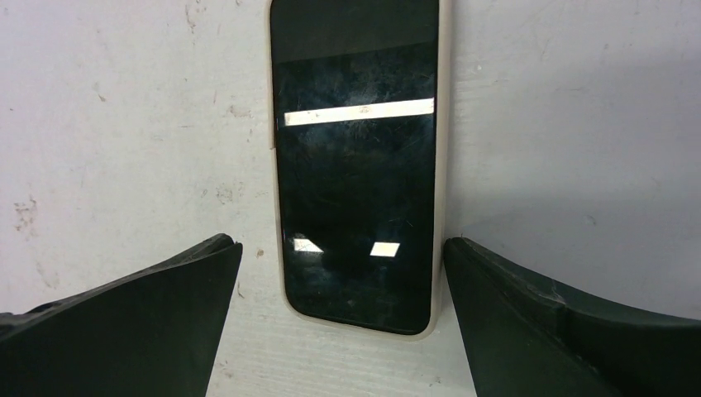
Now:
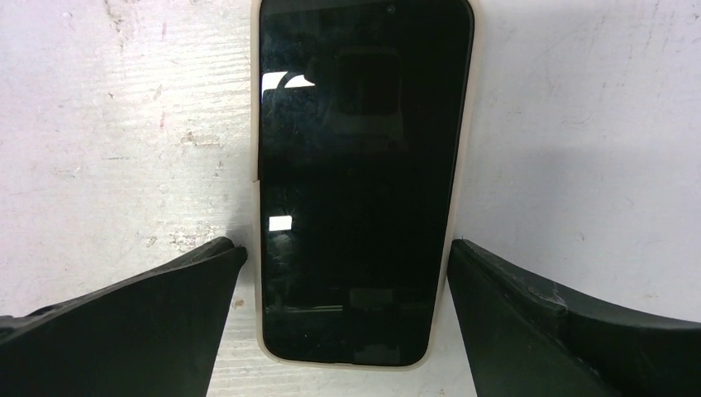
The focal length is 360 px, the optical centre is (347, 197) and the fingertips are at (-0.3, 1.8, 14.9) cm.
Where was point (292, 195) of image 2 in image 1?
[301, 162]
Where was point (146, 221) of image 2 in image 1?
[201, 176]
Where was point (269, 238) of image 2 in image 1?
[285, 198]
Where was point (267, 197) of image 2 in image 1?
[281, 162]
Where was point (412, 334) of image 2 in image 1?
[413, 303]
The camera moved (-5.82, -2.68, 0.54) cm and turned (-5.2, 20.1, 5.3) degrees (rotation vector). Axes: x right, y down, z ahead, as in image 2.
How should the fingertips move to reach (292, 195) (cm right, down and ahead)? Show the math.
Same point in image 1: (301, 162)
Lens distortion: small
With the camera's turn undone = (301, 162) rotated by (5.2, -20.1, -5.3) degrees = (154, 134)
Parallax in x = 154 - 292 = -138 px
Pixels from centre = 154 - 347 = -193 px
Depth = (focal length * move right - pixels from centre * move ahead) / parallax = (360 * (-5.82) - (-193) * 0.54) / (-138) = (-2095.2 - (-104.22)) / (-138) = -1990.98 / (-138) = 14.4 cm
Right of the camera = (x - centre x) * depth / focal length = (292 - 347) * 14.4 / 360 = -2.2 cm
Down from the camera = (y - centre y) * depth / focal length = (195 - 197) * 14.4 / 360 = -0.1 cm
Offset = (right, down, depth) - fingertips = (-2.2, -0.1, 14.4) - (-0.3, 1.8, 14.9) = (-1.9, -1.9, -0.5) cm
Between the fingers? maybe
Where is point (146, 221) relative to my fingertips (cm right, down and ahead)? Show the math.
Same point in image 1: (201, 176)
Lens distortion: small
With the camera's turn undone = (201, 176) rotated by (5.2, -20.1, -5.3) degrees = (15, 157)
Parallax in x = 15 - 146 = -131 px
Pixels from centre = 15 - 347 = -332 px
Depth = (focal length * move right - pixels from centre * move ahead) / parallax = (360 * (-5.82) - (-332) * 0.54) / (-131) = (-2095.2 - (-179.28)) / (-131) = -1915.92 / (-131) = 14.6 cm
Right of the camera = (x - centre x) * depth / focal length = (146 - 347) * 14.6 / 360 = -8.2 cm
Down from the camera = (y - centre y) * depth / focal length = (221 - 197) * 14.6 / 360 = 1.0 cm
Offset = (right, down, depth) - fingertips = (-8.2, 1.0, 14.6) - (-0.3, 1.8, 14.9) = (-7.9, -0.8, -0.3) cm
Between the fingers? no
